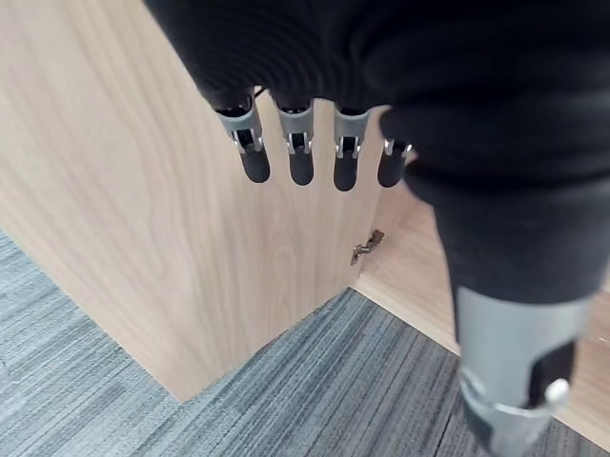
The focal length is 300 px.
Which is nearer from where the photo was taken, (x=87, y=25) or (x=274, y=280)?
(x=87, y=25)

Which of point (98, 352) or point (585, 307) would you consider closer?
point (585, 307)

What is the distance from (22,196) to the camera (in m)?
0.176

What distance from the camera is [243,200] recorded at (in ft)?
0.929

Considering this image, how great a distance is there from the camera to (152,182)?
0.720 ft

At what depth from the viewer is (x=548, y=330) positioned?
0.207 feet

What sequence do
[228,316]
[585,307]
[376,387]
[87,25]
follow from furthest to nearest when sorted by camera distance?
[376,387] > [228,316] > [87,25] > [585,307]

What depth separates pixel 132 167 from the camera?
8.05 inches

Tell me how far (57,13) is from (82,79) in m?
0.030

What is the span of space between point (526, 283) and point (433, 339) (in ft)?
1.765

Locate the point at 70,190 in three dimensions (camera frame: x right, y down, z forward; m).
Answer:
(-0.154, -0.035, 0.190)

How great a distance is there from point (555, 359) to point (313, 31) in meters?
0.088

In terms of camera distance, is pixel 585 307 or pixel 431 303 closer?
pixel 585 307

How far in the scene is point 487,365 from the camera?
0.074 m

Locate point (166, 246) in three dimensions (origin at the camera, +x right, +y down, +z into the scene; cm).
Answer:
(-12.5, 0.0, 25.7)

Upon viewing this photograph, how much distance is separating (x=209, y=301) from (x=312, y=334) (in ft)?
0.817

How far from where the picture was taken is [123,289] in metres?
0.253

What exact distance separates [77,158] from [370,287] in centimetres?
48.3

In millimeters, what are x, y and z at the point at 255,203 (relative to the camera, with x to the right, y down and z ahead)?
(-56, -43, 296)

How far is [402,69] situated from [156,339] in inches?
13.14

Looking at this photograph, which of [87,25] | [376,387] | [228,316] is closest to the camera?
[87,25]

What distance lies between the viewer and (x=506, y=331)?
6.6cm

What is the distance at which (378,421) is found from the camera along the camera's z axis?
44.9 cm
